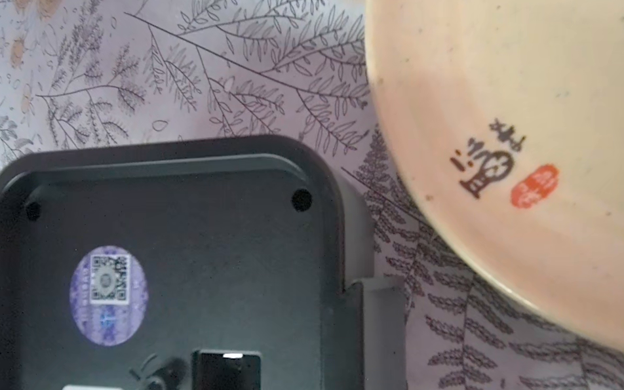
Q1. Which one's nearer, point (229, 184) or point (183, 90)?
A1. point (229, 184)

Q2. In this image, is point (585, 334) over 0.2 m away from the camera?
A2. no

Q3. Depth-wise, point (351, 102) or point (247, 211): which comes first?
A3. point (247, 211)

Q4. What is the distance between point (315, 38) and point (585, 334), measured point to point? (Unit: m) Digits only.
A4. 0.119

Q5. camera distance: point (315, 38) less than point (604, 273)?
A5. no

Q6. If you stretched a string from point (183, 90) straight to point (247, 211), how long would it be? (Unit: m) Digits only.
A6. 0.113

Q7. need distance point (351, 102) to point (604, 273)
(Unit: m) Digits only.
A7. 0.087

